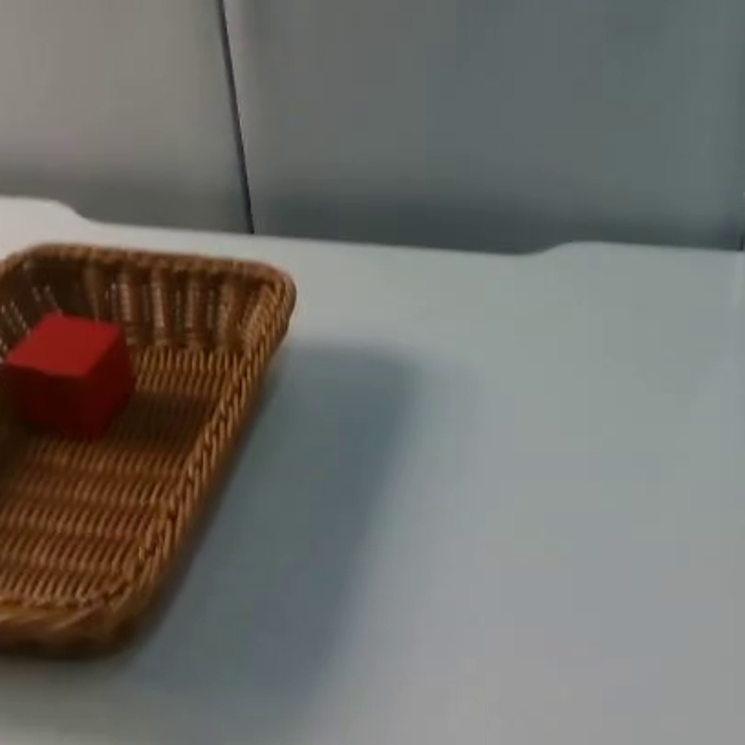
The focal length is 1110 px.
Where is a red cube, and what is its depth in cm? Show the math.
Pixel: (66, 374)
Edge pixels: (5, 365), (133, 387)
Span in the image = sqrt((133 - 5)^2 + (387 - 365)^2) = 130 px
Actual span ≈ 7.4 cm
Depth = focal length * actual span / span in the image = 1110 * 7.4 / 130 = 63.2 cm
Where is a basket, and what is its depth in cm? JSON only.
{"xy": [19, 539], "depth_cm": 60.2}
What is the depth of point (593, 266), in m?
0.837
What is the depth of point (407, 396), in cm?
71.1
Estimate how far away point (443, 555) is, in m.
0.600
